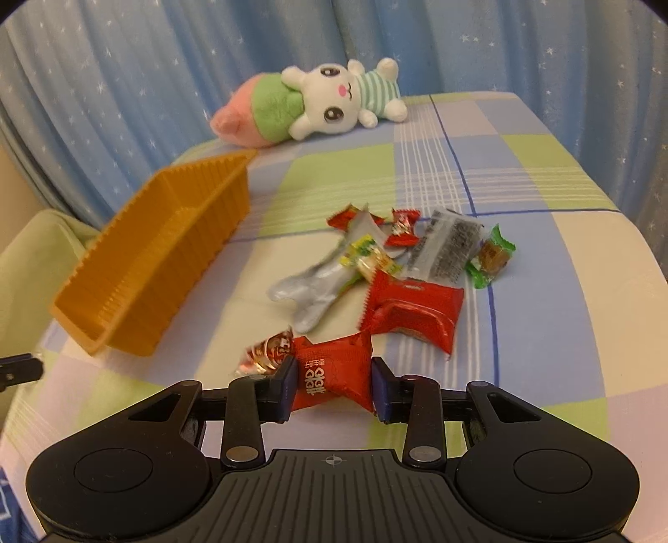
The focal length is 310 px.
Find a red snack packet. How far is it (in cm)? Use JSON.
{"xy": [423, 310], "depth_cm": 17.4}
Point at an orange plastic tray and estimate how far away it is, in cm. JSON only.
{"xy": [121, 313], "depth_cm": 20.4}
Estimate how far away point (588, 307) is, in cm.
16.3
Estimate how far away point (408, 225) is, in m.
0.248
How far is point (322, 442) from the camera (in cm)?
16.8
